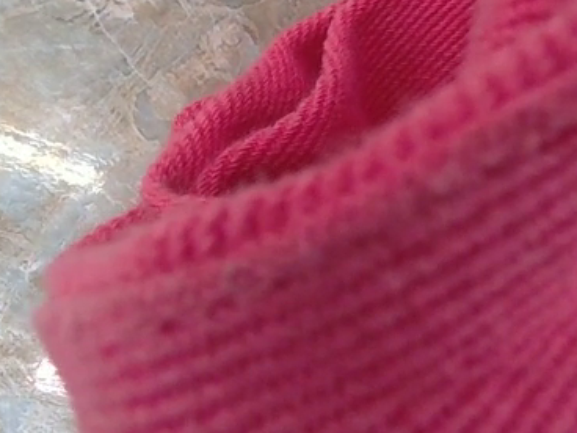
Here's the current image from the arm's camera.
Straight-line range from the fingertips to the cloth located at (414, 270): 4 centimetres.
